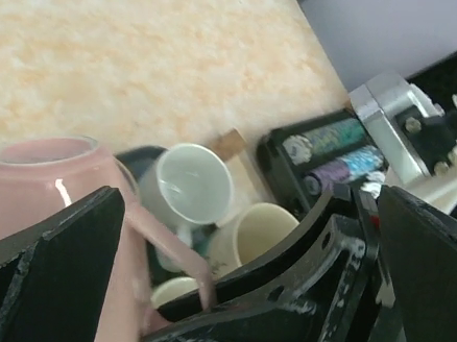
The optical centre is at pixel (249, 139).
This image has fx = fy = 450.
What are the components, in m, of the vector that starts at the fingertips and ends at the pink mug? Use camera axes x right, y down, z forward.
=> (-0.086, -0.006, 0.041)
